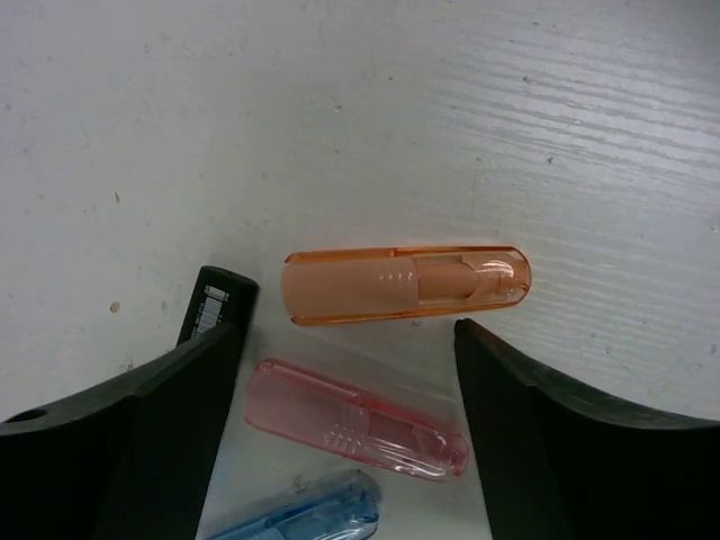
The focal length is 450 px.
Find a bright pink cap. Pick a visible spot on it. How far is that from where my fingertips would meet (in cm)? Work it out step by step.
Where the fingertips would meet: pixel (346, 330), depth ~ 14.9 cm
Bright pink cap: pixel (306, 407), depth ~ 16.2 cm
Forward = object depth - fingertip depth = 16.2 - 14.9 = 1.3 cm
Right of the fingertips ~ -1.5 cm
Down from the fingertips ~ 3.0 cm
Total distance = sqrt(forward**2 + right**2 + down**2) = sqrt(1.3**2 + (-1.5)**2 + 3.0**2) = 3.6 cm
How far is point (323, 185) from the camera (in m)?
0.164
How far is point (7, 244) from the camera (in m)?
0.198
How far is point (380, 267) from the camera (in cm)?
15.1
